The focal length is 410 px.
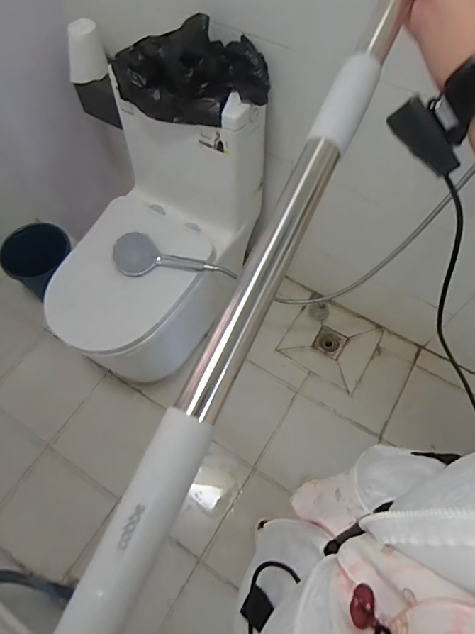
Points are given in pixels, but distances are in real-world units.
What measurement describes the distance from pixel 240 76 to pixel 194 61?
0.347ft

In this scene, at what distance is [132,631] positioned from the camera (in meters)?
1.050

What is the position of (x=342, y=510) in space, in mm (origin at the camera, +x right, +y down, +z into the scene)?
(115, 212, 453)

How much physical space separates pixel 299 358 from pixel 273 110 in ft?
2.635

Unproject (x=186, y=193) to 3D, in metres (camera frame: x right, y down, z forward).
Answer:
(-0.153, -0.368, 1.234)

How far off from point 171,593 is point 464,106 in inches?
50.07

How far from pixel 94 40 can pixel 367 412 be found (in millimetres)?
1347

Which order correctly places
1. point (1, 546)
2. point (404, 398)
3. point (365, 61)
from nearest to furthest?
point (365, 61), point (1, 546), point (404, 398)

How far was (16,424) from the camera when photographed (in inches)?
53.26

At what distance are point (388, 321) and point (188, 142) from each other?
0.895 metres

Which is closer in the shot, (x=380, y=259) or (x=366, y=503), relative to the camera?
(x=366, y=503)

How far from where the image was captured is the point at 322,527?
0.436 m

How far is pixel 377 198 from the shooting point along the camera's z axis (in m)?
1.142

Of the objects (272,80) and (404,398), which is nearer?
(272,80)

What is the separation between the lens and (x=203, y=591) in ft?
3.789

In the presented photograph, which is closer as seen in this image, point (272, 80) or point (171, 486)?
point (171, 486)

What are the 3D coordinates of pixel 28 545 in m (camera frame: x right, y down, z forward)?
(-0.595, 0.652, 1.181)

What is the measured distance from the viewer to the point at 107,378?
4.748 ft

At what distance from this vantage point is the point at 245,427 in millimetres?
1329

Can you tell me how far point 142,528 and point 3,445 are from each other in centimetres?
133.0

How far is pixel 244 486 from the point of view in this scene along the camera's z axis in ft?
4.183

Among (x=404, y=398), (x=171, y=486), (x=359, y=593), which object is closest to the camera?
(x=171, y=486)

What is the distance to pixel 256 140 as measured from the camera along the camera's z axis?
1032mm
